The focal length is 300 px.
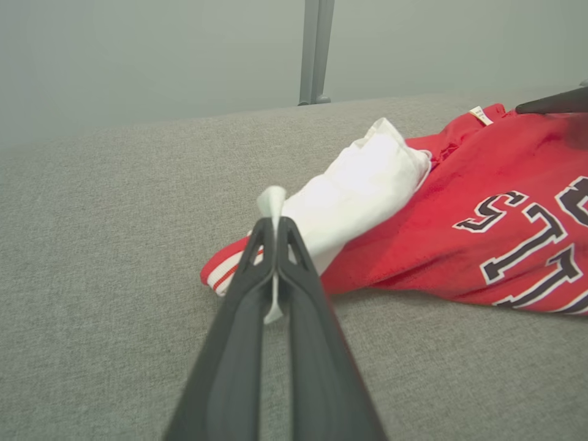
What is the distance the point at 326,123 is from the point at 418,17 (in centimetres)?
55.3

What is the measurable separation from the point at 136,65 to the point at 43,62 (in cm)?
16.6

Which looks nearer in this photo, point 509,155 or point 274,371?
point 274,371

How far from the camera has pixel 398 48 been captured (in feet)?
2.405

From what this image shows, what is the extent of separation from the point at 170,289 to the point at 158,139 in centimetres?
20.6

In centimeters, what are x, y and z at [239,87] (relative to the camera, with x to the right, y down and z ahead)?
(-12.2, -30.1, 65.8)

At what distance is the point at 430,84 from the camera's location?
2.734ft

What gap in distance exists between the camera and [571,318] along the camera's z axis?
194 mm

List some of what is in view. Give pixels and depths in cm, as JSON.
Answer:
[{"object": "grey post", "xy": [316, 51], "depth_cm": 67.2}]

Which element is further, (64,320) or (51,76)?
(51,76)

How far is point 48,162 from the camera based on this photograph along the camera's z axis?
0.922 ft

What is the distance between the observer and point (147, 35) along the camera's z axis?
0.528 meters

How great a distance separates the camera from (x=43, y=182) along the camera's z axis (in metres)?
0.254

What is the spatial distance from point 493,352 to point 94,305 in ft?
0.767

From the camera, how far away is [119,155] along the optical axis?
11.40 inches

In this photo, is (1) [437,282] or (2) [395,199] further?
(1) [437,282]

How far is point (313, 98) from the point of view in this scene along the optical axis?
0.741 meters

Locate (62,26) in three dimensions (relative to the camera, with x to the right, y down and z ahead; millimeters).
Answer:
(-410, -346, 468)
